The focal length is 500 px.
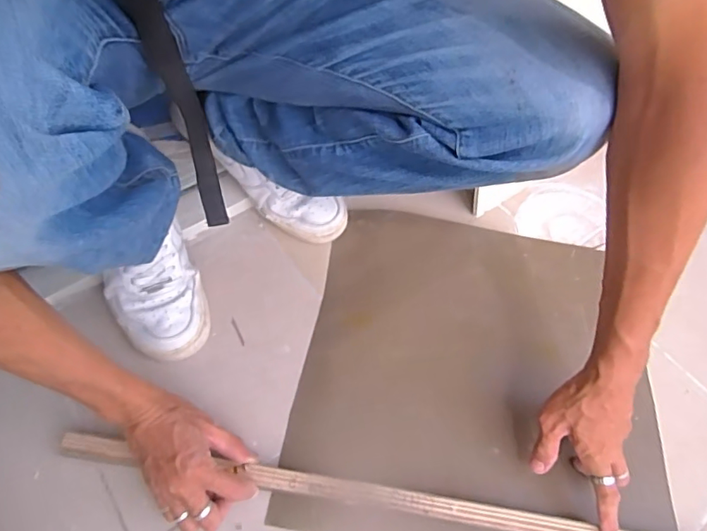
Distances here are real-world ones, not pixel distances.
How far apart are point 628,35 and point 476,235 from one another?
1.335 ft

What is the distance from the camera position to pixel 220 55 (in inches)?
17.69

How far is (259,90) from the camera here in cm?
48.3

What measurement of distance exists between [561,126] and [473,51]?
0.081 m

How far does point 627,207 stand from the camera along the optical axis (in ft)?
1.173

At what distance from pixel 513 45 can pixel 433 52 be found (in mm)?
56

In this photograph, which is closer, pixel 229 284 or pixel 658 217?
pixel 658 217

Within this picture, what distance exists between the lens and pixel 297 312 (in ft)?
2.005

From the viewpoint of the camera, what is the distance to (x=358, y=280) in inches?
25.16

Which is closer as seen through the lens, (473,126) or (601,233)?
(473,126)

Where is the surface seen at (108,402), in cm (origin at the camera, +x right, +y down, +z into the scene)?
(-21.5, 12.0, 42.6)

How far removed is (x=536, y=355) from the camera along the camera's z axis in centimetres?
61.0

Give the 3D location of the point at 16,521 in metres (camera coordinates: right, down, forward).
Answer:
(-0.324, 0.246, 0.462)

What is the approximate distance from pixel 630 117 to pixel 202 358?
1.586 ft

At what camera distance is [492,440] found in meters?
0.547

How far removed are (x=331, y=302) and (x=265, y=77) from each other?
0.910 feet

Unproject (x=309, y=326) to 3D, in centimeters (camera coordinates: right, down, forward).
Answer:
(-5.4, 7.4, 59.9)

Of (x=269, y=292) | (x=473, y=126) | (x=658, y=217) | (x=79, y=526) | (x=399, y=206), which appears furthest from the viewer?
(x=399, y=206)

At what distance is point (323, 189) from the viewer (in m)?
0.536

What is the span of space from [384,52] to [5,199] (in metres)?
0.297

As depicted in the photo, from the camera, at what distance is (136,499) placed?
0.489 m

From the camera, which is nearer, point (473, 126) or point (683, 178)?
point (683, 178)

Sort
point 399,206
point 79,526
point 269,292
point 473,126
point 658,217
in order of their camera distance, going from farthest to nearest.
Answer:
point 399,206 > point 269,292 > point 79,526 > point 473,126 > point 658,217
